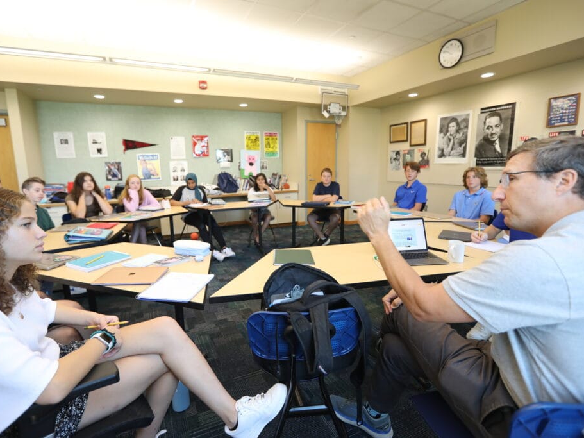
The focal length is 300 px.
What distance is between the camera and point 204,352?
7.05ft

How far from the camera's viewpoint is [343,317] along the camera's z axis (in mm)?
1172

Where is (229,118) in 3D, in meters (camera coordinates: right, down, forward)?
(-1.32, -2.09, 6.15)

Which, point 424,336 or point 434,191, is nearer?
point 424,336

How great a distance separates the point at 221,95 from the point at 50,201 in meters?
3.28

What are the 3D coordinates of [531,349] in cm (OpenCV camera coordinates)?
(67, 36, 86)

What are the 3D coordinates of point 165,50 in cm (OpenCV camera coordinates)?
(-193, -257, 443)

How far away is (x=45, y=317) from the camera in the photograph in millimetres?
1135

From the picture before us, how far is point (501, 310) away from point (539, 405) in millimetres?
235

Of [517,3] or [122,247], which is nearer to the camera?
[122,247]

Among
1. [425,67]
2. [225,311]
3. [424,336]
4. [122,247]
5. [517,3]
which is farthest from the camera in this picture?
[425,67]

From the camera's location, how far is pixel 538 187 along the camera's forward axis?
981mm

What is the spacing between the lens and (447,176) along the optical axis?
205 inches

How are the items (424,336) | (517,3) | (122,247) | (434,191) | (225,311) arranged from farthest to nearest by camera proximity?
(434,191) > (517,3) > (225,311) > (122,247) > (424,336)

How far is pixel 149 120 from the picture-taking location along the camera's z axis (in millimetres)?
5524

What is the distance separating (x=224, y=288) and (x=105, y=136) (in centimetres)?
519

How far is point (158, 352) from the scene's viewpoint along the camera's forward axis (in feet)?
3.90

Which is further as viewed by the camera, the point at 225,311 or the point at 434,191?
the point at 434,191

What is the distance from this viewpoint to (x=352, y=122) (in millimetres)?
6216

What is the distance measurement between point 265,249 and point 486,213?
2.99 metres

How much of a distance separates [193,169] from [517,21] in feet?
17.6

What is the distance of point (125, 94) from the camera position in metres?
4.63

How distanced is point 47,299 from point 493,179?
17.3 ft
